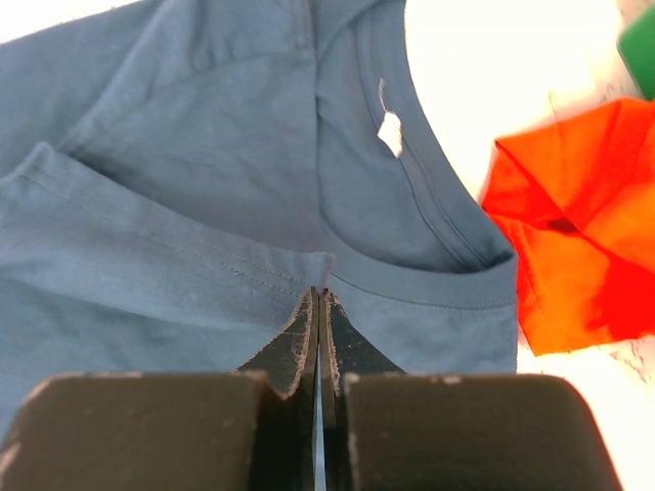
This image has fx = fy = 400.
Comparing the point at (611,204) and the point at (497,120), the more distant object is the point at (497,120).
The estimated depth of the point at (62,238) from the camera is 20.9 centimetres.
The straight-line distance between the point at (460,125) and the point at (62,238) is 22.1 centimetres.
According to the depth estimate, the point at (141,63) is 22.7 centimetres from the camera.
